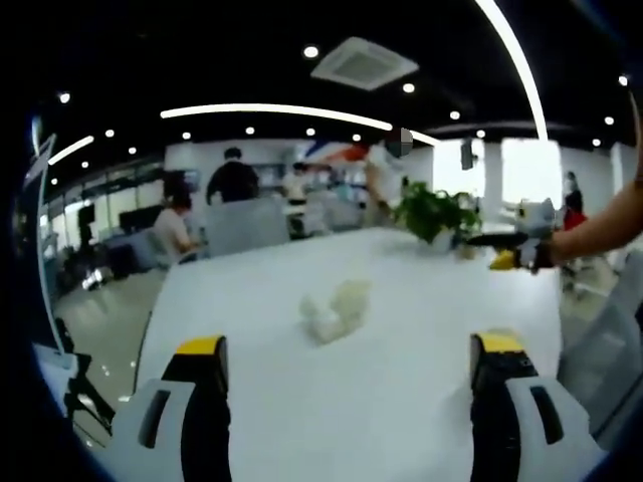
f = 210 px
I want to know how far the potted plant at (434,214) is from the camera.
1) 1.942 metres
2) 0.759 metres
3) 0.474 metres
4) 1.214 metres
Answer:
2
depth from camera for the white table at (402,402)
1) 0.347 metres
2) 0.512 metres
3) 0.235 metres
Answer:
3
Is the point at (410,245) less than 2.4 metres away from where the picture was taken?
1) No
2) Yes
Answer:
2
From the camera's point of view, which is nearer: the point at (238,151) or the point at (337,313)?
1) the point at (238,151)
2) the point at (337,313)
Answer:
2
